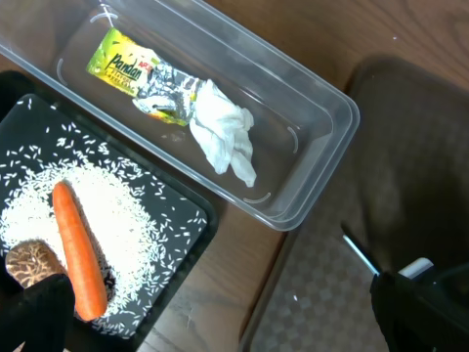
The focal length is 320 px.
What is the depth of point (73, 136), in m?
0.347
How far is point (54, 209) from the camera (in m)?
0.329
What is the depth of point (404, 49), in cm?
39.1
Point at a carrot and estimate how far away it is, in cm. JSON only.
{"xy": [83, 269], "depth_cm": 31.2}
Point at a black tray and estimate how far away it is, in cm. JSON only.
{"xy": [8, 88], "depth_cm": 34.6}
